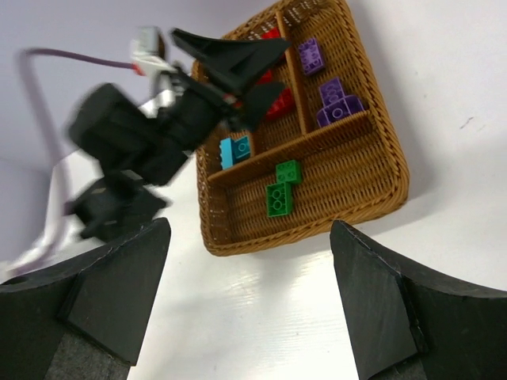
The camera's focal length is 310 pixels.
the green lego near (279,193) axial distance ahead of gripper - 21 cm
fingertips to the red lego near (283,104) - 38 cm
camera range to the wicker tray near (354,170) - 42 cm
